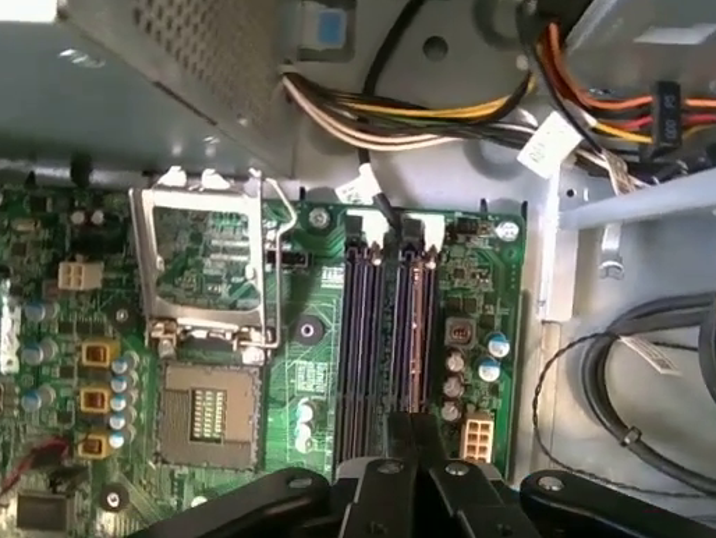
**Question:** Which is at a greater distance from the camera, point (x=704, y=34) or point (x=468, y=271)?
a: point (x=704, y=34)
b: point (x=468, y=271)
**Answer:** b

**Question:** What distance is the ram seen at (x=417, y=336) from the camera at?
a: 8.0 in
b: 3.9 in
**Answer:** a

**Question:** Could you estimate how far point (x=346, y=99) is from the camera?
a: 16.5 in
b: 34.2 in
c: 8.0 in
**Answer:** c

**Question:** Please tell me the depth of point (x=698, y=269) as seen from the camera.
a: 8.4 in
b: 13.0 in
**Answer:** a

